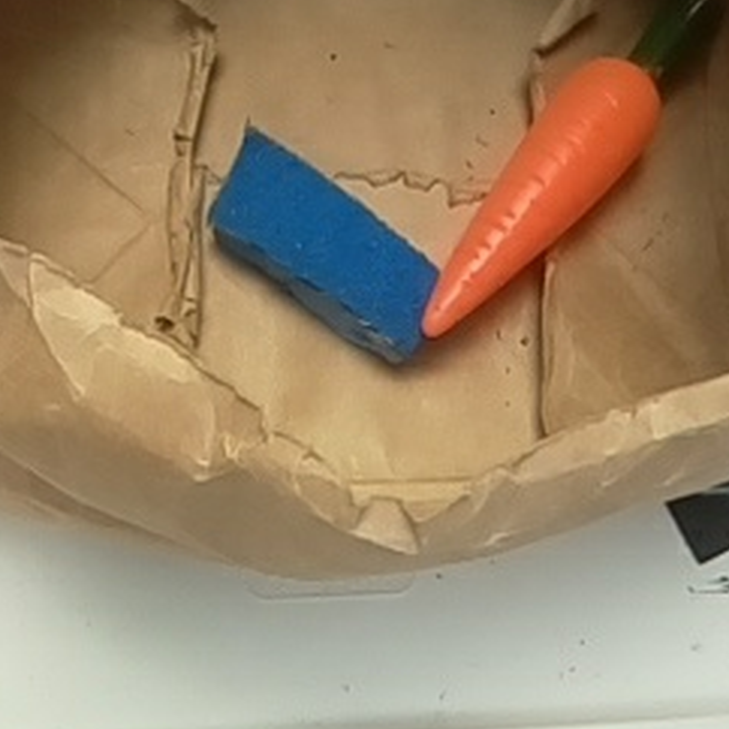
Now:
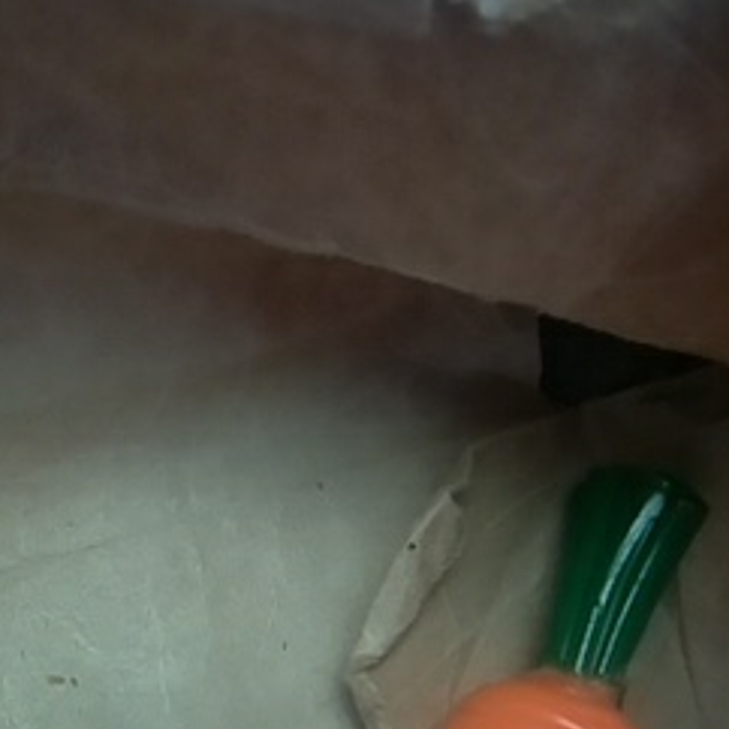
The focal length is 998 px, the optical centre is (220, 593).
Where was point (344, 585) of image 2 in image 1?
[540, 35]
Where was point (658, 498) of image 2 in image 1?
out of view
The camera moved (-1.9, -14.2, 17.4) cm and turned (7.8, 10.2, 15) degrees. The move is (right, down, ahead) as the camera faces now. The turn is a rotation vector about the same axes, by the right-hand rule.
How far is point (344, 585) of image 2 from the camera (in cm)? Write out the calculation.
Same point in image 1: (540, 35)
Lens distortion: too large to triangulate
Depth ≈ 15.7 cm
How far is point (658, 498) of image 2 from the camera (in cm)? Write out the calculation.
Same point in image 1: out of view, so can't triangulate
Depth ≈ 13.9 cm
